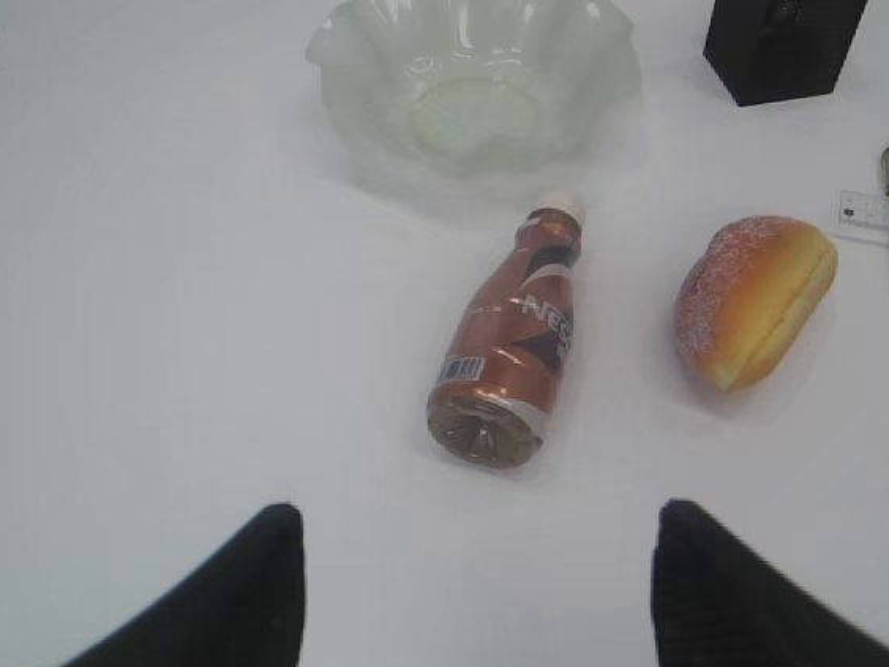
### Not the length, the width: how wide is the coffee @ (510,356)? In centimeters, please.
5.4 cm

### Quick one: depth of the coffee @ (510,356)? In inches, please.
13.9 in

